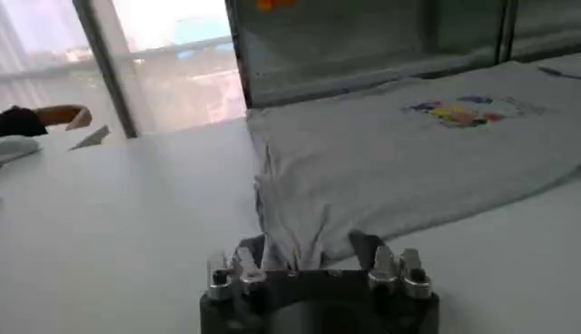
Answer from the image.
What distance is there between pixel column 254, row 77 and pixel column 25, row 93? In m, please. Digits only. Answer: 1.37
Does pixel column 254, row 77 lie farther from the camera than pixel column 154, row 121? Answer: no
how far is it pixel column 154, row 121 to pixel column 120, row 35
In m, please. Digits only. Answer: 0.46
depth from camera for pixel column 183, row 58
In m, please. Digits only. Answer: 1.58
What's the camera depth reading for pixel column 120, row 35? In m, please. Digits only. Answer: 1.51
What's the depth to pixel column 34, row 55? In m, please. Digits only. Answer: 1.52
